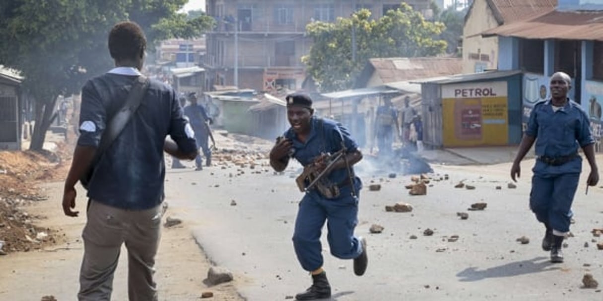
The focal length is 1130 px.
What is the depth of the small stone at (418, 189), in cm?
1664.1
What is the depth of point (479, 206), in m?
14.312
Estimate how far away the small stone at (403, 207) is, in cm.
1432.8
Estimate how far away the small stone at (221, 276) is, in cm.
923.4
